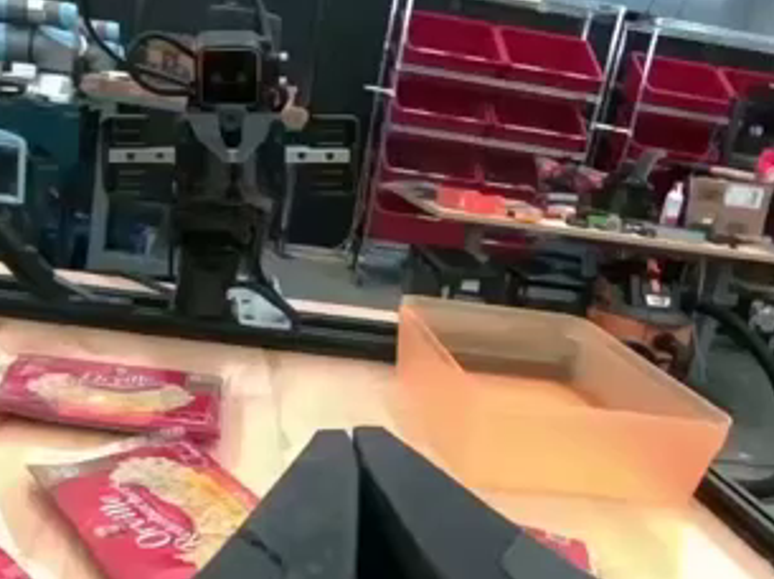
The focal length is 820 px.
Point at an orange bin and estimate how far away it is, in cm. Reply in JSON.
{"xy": [546, 415], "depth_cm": 52.0}
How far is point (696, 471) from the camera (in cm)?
55.4
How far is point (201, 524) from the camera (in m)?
0.432
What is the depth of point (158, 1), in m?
4.313
